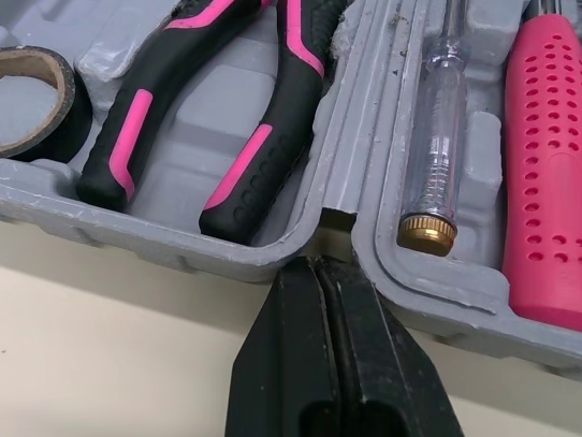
Distance (the black tape roll at (x=3, y=104), point (x=359, y=89))	10 cm
depth to the black tape roll at (x=3, y=104)	11 cm
distance camera to point (x=179, y=106)	12 cm
point (x=291, y=132) camera distance	10 cm
point (x=304, y=279) camera range	8 cm
depth at point (x=44, y=265)	10 cm
point (x=299, y=17) distance from lens	12 cm
camera range to point (x=359, y=89)	11 cm
